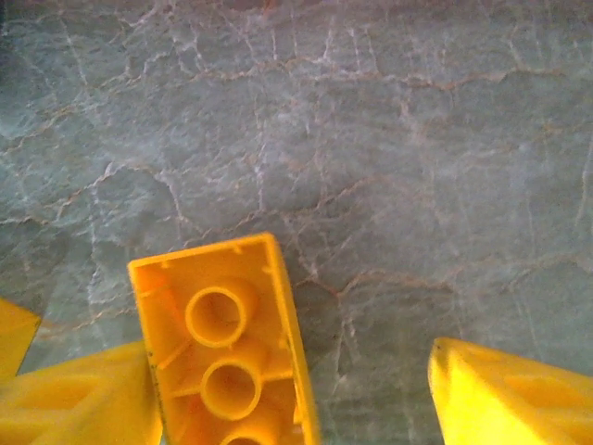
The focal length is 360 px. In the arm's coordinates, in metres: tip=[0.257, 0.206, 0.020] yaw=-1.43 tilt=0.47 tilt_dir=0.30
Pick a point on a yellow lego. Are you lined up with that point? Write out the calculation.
Yellow lego: pixel (222, 343)
Where the gripper would land: (301, 355)
Offset right in the image: about -0.016 m
Offset up in the image: about 0.008 m
Image right, in the arm's axes = (cos(yaw), sin(yaw)) = (cos(-1.43), sin(-1.43)) = (0.140, -0.990)
Image up, in the arm's axes = (-sin(yaw), cos(yaw)) = (0.990, 0.140)
Move = offset right * image right + offset up * image up = -0.016 * (0.140, -0.990) + 0.008 * (0.990, 0.140) = (0.006, 0.017) m
Target = tip + move = (0.257, 0.206) + (0.006, 0.017) = (0.263, 0.223) m
Length of the move = sqrt(0.006^2 + 0.017^2) = 0.018 m
Lined up (within 0.02 m)? 0.018 < 0.02, so yes
